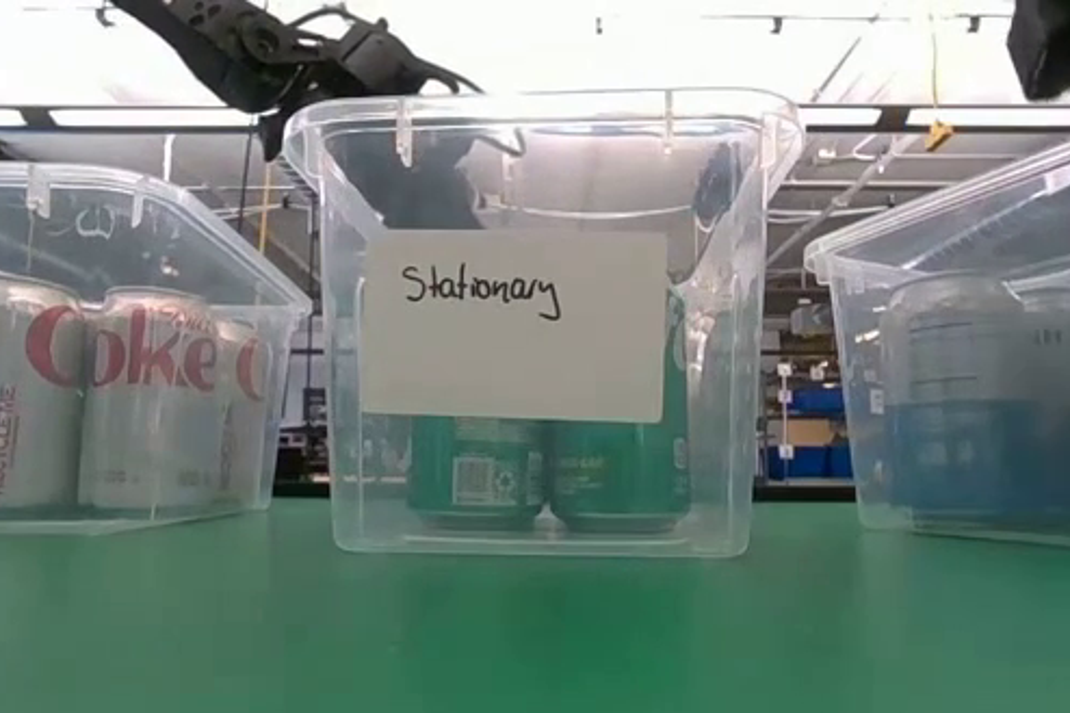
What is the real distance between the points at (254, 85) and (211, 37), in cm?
4.1
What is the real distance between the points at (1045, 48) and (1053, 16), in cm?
1.6
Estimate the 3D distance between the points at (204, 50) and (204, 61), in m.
0.013
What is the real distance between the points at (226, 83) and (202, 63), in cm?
2.0
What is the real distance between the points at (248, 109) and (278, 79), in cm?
4.9
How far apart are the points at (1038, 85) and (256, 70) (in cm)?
48.8
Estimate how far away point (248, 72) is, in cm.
52.3
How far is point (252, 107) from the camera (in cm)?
56.9
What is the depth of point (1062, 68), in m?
0.296
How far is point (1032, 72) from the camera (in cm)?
29.6
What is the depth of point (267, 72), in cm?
53.5
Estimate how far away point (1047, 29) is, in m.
0.275
